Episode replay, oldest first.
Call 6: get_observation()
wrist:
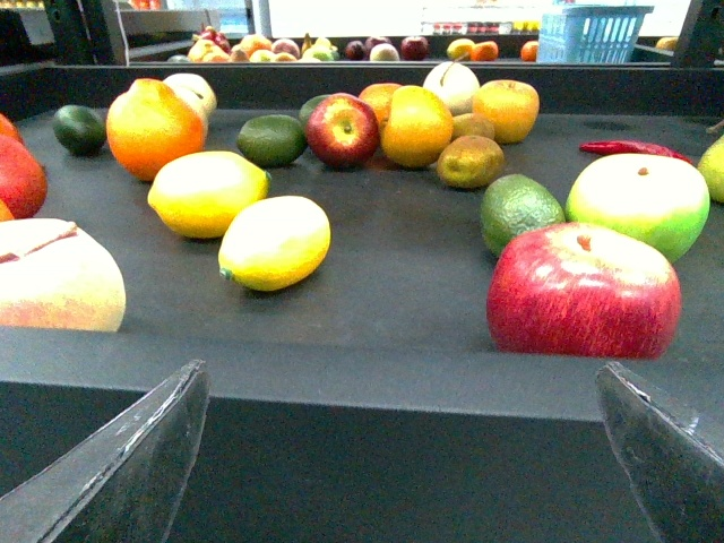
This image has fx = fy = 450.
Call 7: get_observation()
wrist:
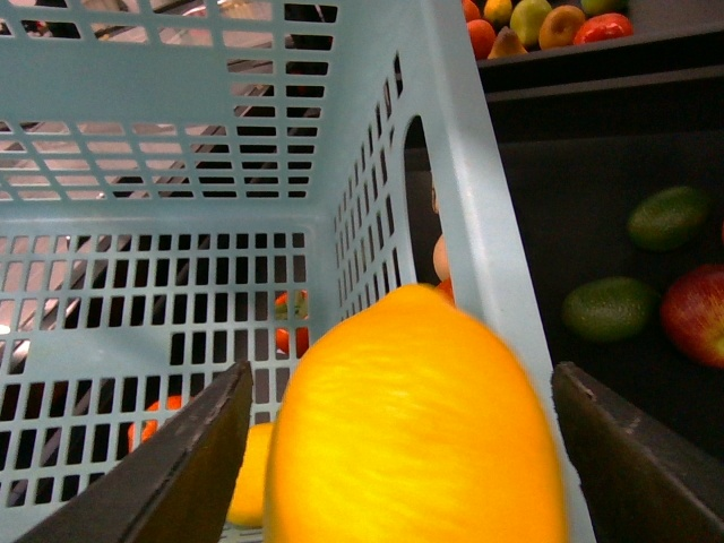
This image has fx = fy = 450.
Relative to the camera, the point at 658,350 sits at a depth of 16.5 in.
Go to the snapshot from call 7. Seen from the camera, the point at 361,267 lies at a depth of 10.4 in.
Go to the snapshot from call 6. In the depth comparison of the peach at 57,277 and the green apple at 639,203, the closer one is the peach.
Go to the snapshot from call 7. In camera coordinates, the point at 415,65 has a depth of 7.3 in.
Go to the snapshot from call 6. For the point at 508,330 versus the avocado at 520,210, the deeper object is the avocado at 520,210.
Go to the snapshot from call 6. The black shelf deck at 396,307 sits 11.5 in from the camera.
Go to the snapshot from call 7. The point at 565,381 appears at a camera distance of 3.5 in.
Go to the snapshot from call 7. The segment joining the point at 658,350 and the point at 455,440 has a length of 16.9 in.
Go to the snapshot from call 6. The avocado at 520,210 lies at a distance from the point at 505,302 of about 4.7 in.
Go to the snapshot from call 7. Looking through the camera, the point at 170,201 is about 12.4 in away.
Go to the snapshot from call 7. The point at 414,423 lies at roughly 3.3 in from the camera.
